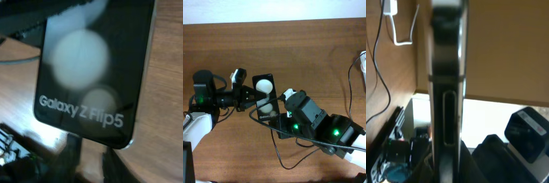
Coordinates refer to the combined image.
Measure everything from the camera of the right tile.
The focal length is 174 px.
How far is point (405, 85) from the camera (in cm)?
72.8
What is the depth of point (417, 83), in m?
0.946
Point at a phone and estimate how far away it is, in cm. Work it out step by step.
Position in the image: (448, 71)
Edges: (429, 86), (464, 87)
Apparent span = sqrt((464 - 429)^2 + (87 - 86)^2) = 35 px
True span ≈ 1.1 cm
Distance from the camera = focal length * true span / apparent span = 174 * 1.1 / 35 = 5.5 cm
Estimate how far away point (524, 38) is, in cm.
81.9
